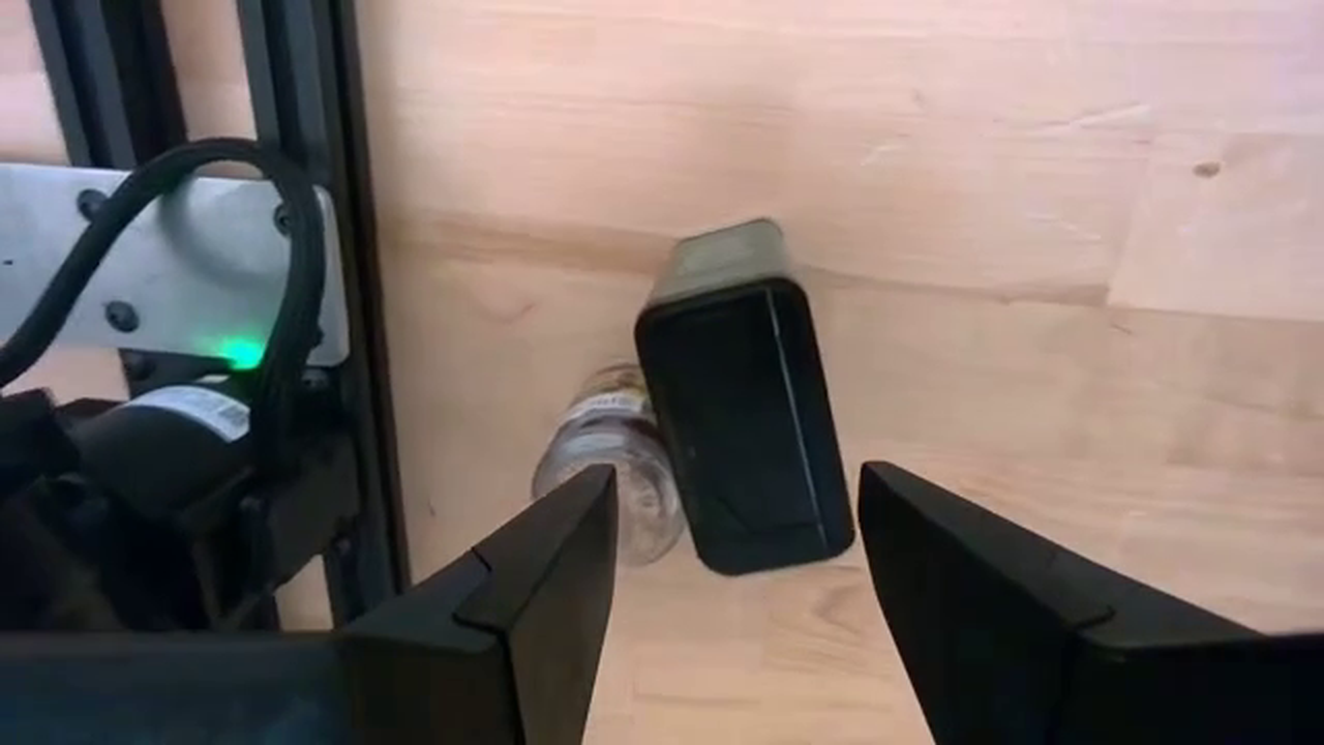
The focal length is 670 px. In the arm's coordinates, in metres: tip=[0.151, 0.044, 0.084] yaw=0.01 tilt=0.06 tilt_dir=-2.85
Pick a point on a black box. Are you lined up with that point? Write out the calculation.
Black box: pixel (745, 423)
Going straight down, the gripper lands at: (727, 449)
Gap right in the picture ≈ 0.003 m
Gap up in the picture ≈ 0.005 m
Picture right, in the arm's axes = (cos(yaw), sin(yaw)) = (cos(0.01), sin(0.01)) = (1.000, 0.010)
Picture up, in the arm's axes = (-sin(yaw), cos(yaw)) = (-0.010, 1.000)
Move = gap right × picture right + gap up × picture up = 0.003 × (1.000, 0.010) + 0.005 × (-0.010, 1.000) = (0.003, 0.005) m
Goal = tip + move = (0.151, 0.044) + (0.003, 0.005) = (0.154, 0.049) m
Length of the move = √(0.003² + 0.005²) = 0.006 m
Lined up (within 0.02 m)? 0.006 < 0.02, so yes
